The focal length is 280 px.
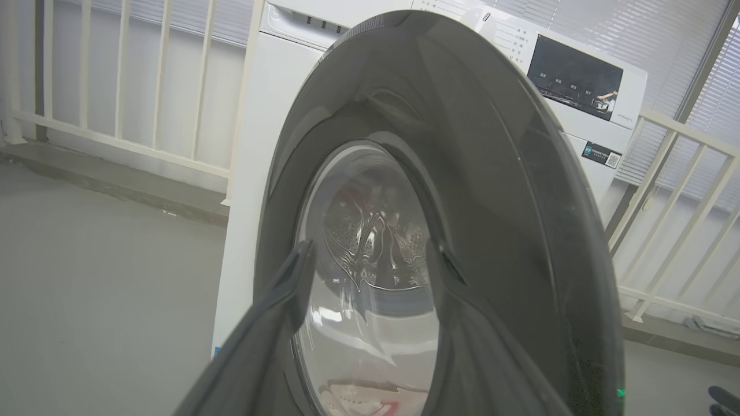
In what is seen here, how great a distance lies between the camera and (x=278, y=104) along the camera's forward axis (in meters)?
0.42

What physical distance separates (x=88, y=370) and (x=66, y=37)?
4.478ft

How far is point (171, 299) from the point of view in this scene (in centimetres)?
81.6

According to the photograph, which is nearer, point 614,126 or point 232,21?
point 614,126

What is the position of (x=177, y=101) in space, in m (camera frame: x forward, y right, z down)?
(1.176, -0.822, -0.424)

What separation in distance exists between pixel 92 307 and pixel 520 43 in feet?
3.68

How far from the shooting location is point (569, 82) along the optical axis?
41.8 centimetres

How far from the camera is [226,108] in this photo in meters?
1.16

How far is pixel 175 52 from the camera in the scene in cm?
110.8

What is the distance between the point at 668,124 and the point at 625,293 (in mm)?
890

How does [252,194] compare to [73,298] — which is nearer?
[252,194]

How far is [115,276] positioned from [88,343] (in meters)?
0.27

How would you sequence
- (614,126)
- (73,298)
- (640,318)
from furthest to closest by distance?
(640,318)
(73,298)
(614,126)

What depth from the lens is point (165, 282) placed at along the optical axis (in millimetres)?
872

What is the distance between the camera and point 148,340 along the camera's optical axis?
2.212 feet

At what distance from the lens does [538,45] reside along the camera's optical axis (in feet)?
1.35

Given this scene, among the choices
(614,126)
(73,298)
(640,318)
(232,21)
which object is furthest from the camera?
(640,318)

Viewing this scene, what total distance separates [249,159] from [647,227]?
1.82 meters

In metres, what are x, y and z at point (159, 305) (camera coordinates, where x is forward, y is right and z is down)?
(0.781, -0.599, 0.301)

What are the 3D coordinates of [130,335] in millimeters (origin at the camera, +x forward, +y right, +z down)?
(667, -590, 333)

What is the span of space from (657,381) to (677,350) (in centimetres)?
45.9

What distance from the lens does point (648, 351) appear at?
1.30 metres
